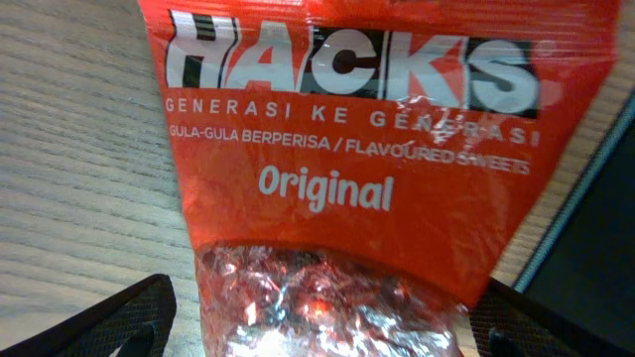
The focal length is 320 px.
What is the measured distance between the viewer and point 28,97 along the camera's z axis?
9.5 centimetres

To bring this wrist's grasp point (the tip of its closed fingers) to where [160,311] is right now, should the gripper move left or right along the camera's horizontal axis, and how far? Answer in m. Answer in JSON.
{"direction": "left", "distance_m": 0.043}

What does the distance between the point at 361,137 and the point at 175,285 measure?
0.319 feet

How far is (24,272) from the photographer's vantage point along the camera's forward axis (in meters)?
0.119

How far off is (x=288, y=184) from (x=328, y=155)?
11mm

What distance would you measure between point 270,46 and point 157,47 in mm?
31

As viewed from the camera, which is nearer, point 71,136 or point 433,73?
point 433,73

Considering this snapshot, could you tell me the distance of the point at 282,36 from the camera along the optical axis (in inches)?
3.11

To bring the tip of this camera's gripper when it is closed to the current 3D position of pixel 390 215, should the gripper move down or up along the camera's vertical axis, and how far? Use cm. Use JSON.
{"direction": "up", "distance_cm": 2.6}

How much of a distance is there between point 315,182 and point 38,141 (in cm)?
9.2

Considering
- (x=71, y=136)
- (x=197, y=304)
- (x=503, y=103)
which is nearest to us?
(x=503, y=103)

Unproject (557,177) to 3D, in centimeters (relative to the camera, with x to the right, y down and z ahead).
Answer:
(8.3, -0.1, 11.2)

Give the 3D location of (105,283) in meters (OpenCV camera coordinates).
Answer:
(-0.082, 0.040, 0.122)

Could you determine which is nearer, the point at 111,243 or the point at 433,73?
the point at 433,73

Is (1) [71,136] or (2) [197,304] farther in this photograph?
(2) [197,304]

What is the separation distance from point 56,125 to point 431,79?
0.359ft

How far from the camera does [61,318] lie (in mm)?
128

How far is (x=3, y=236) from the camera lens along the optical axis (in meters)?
0.112

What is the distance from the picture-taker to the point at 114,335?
0.070m

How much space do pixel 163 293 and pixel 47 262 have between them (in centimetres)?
6.3

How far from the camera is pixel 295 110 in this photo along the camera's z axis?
0.240ft

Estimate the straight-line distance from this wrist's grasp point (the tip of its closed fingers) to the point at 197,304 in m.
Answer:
0.060

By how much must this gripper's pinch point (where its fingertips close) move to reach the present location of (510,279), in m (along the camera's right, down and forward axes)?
(0.078, 0.007, 0.034)

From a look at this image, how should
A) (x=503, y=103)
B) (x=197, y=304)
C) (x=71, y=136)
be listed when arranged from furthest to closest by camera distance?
(x=197, y=304) > (x=71, y=136) > (x=503, y=103)

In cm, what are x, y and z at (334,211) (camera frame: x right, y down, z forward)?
(0.3, 0.7, 7.2)

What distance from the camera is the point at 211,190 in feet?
0.260

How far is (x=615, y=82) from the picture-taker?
100 mm
